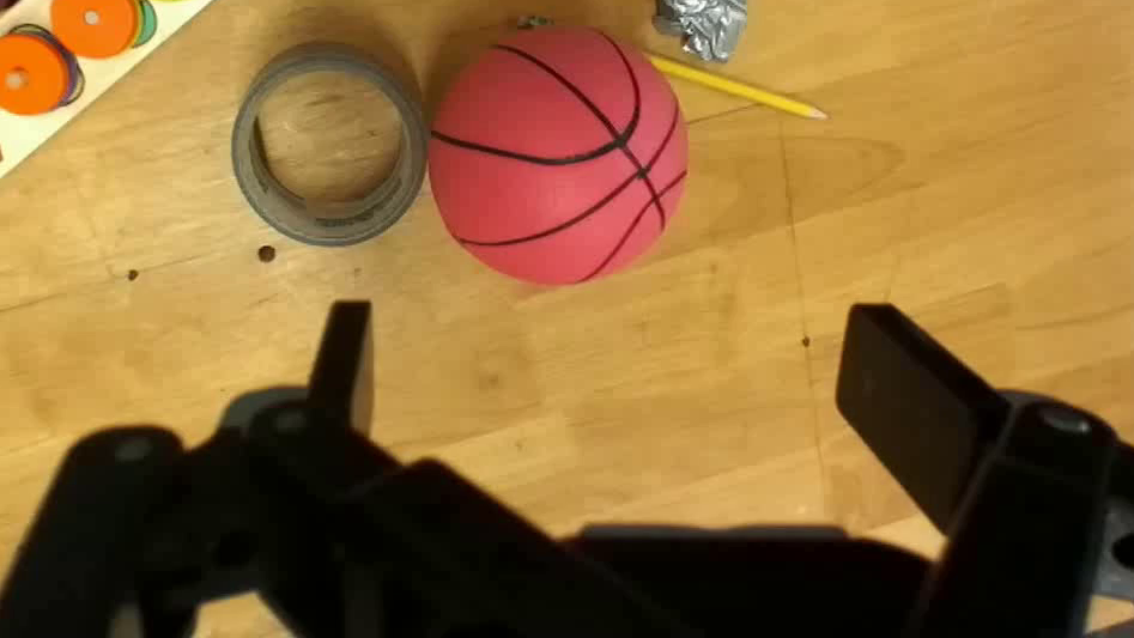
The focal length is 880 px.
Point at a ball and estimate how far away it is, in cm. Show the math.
Location: (558, 157)
Opposite edges: (499, 272), (615, 41)
Size in pixels = sqrt((615 - 499)^2 + (272 - 41)^2) = 258 px
True size: about 11.1 cm
Depth = focal length * true size / size in pixels = 880 * 11.1 / 258 = 37.9 cm
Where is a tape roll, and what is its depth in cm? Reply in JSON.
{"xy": [329, 231], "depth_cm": 43.0}
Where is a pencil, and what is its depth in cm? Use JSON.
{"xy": [733, 86], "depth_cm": 46.8}
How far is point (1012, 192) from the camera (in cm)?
51.8
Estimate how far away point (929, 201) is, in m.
0.512
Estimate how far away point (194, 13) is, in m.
0.413
